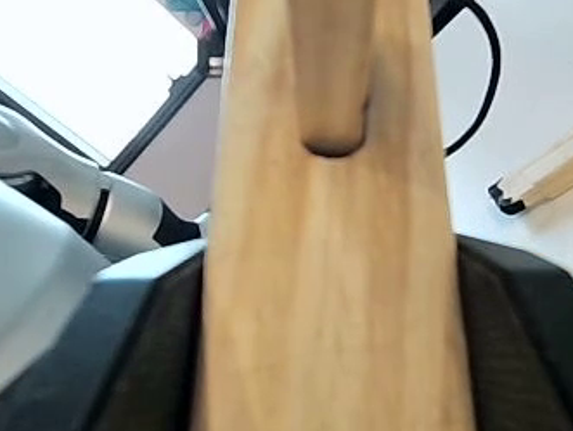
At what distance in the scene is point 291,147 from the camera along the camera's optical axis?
0.090 metres

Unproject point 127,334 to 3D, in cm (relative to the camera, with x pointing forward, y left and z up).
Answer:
(6.4, 1.9, -1.5)

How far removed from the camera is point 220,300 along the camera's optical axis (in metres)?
0.081

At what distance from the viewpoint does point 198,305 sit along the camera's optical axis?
0.272ft

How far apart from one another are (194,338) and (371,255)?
1.19 inches

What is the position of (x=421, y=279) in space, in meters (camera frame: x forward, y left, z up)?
(0.081, -0.021, -0.010)

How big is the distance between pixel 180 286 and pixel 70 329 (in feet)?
0.053

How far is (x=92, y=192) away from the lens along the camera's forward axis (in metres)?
0.378

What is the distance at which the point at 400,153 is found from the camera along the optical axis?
91mm

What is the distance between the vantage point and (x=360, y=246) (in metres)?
0.083

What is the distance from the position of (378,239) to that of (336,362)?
21 mm

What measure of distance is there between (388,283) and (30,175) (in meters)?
0.317

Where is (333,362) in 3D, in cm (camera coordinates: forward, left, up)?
(7.6, -0.7, -2.2)

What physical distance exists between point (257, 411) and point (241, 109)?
2.06 inches

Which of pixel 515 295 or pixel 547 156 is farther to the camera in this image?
pixel 547 156

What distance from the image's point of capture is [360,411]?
73 millimetres

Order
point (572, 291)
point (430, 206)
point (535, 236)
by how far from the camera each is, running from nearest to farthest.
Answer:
point (572, 291)
point (430, 206)
point (535, 236)

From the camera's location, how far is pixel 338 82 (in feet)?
0.260

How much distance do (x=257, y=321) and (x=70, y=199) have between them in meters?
0.320

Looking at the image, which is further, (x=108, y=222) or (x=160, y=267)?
(x=108, y=222)

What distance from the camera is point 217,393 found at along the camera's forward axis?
7.5 cm

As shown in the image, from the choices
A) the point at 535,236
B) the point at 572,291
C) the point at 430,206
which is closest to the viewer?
the point at 572,291

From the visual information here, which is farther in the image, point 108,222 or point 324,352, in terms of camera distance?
point 108,222
